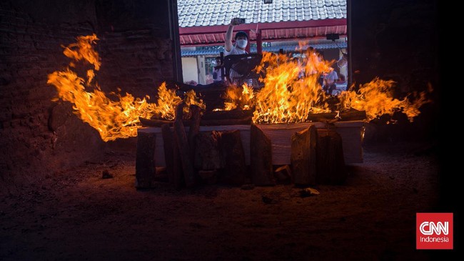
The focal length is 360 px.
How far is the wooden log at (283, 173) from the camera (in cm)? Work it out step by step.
Edges: (284, 165), (284, 182)
Real size ≈ 24.9 cm
Size in the image = 182 - 165 = 17 px
Distance = focal length × real size / size in the image = 360 × 24.9 / 17 = 527.3 cm
